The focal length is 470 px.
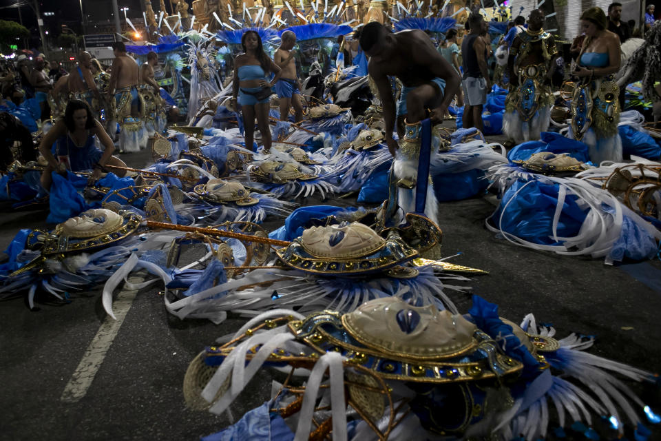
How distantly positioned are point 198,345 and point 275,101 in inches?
310

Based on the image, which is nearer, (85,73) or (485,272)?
(485,272)

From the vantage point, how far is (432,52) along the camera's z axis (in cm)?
302

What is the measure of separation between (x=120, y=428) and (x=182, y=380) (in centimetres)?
32

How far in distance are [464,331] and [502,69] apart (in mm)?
6173

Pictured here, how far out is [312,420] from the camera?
1.48 meters

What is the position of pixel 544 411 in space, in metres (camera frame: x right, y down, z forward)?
(0.70, 0.62, 1.55)

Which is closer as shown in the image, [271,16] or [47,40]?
[271,16]

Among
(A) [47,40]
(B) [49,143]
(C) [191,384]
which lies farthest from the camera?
(A) [47,40]

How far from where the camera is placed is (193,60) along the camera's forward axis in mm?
11477

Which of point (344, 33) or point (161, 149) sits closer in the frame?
point (161, 149)

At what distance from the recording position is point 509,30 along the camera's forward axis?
6.73 metres

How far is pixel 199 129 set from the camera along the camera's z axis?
6.43 m

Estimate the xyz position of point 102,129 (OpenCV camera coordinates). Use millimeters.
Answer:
(-2294, -910, 4766)

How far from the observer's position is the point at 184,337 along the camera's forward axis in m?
2.37

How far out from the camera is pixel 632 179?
10.5 ft

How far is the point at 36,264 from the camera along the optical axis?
119 inches

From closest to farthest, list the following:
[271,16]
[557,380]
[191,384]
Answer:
[191,384], [557,380], [271,16]

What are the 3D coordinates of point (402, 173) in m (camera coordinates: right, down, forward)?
(0.49, -0.31, 3.20)

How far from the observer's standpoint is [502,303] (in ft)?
8.23

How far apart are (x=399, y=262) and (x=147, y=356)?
4.30ft

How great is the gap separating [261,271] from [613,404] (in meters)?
1.72

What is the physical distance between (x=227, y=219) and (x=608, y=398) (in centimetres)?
324
